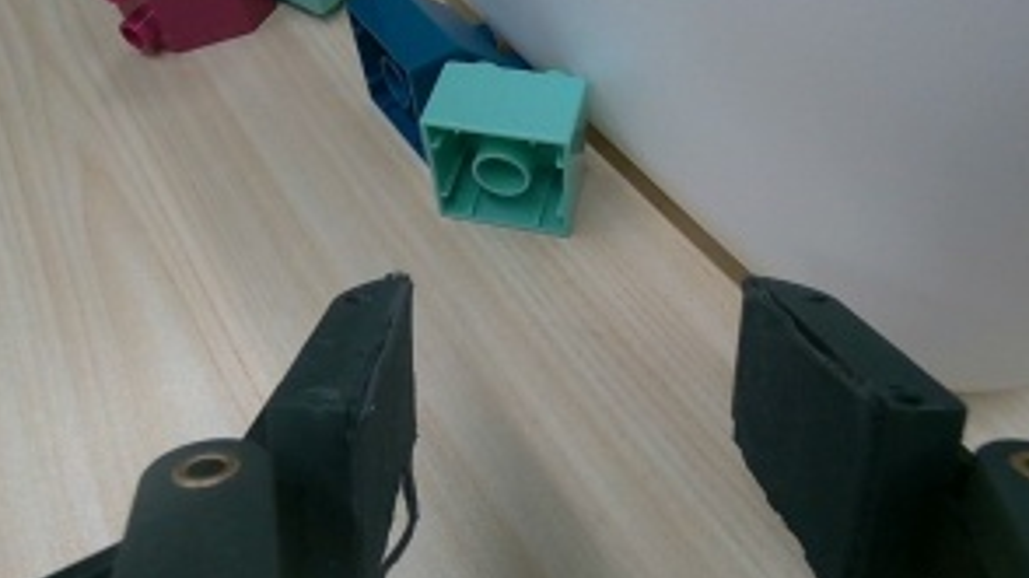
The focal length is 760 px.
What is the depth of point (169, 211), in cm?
18.8
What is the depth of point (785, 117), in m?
0.123
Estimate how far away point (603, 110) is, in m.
0.170
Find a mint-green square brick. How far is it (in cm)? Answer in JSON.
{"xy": [502, 120], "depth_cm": 15.4}
